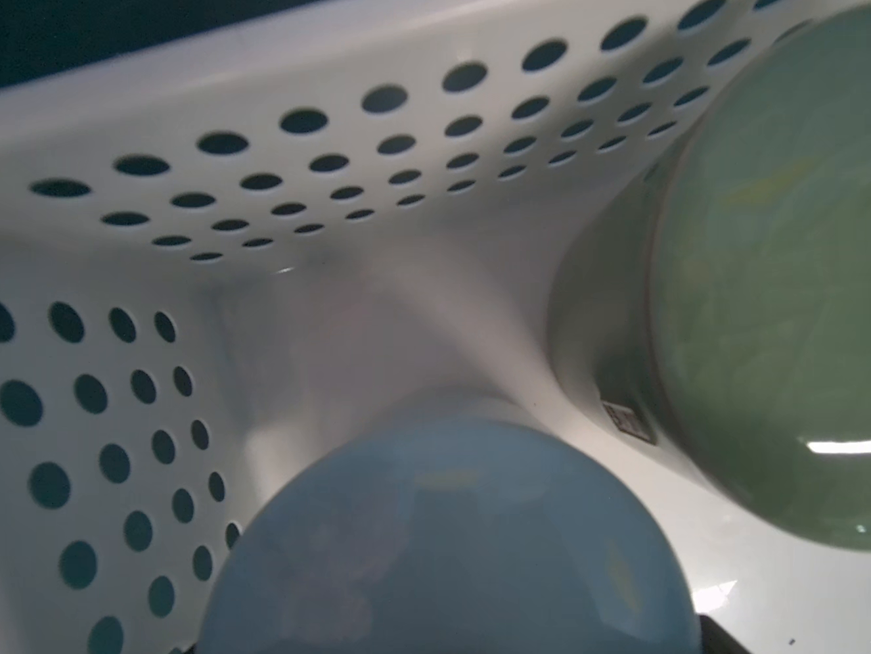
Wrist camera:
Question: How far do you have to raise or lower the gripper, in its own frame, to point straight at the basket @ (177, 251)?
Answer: Up: 6.4 centimetres.

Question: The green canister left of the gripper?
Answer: No.

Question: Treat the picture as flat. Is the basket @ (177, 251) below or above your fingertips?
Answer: Above.

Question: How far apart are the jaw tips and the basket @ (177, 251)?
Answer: 10.7 centimetres.

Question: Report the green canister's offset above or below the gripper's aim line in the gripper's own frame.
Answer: Up: 6.9 centimetres.

